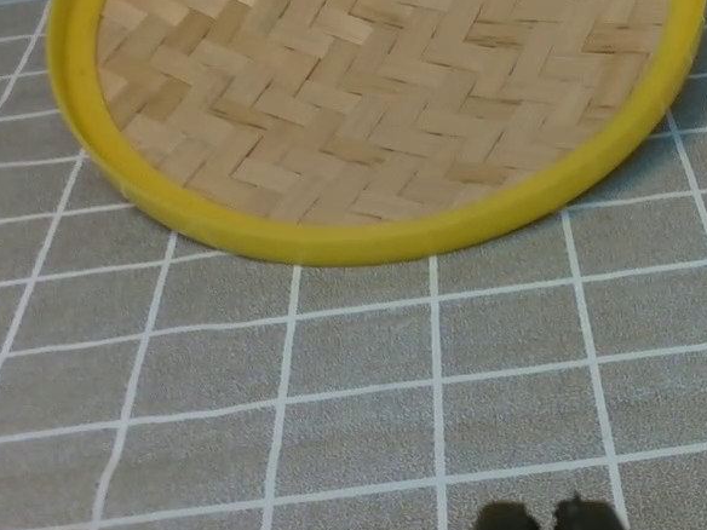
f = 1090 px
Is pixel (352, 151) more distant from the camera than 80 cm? No.
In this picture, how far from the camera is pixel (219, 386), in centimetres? About 35.0 cm.
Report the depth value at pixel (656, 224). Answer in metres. Somewhere near 0.367 m.
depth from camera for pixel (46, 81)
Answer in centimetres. That's 53.6 cm.
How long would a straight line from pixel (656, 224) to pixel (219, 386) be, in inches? About 6.1 in, straight-line.
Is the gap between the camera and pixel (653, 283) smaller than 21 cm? No.
